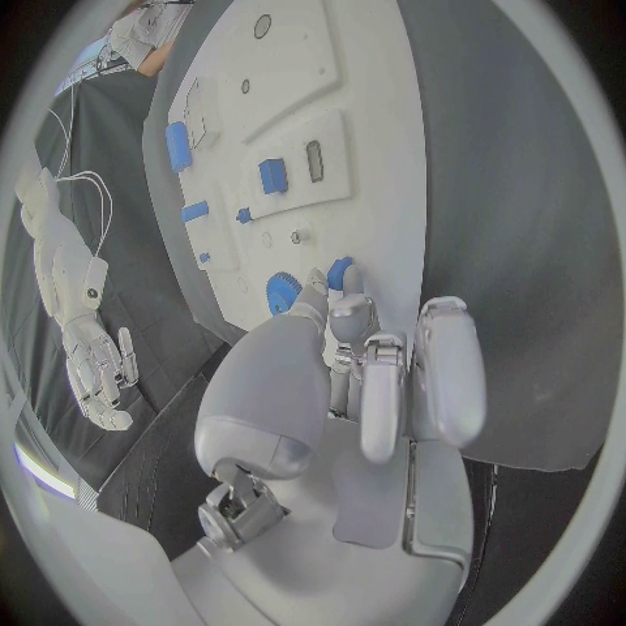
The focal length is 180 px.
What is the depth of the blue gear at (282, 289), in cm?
19.8
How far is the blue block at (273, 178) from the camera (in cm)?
12.7
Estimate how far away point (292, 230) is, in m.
0.17
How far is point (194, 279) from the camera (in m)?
0.45
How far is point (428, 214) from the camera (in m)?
0.10
